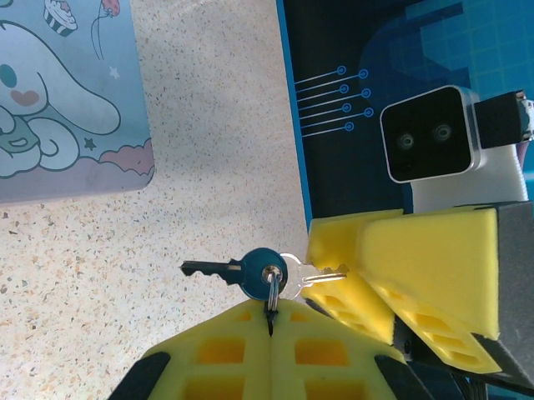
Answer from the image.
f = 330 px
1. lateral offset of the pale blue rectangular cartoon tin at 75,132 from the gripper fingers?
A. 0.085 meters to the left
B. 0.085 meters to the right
A
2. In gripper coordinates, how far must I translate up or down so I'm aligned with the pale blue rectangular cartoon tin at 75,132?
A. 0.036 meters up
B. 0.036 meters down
A
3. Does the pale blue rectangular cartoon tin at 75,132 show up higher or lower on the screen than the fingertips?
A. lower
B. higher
B
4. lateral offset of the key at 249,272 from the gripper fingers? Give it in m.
0.006 meters to the left
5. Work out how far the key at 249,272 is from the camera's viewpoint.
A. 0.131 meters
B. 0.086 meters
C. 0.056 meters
B
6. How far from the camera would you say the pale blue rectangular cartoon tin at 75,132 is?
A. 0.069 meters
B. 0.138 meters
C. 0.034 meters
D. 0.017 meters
B
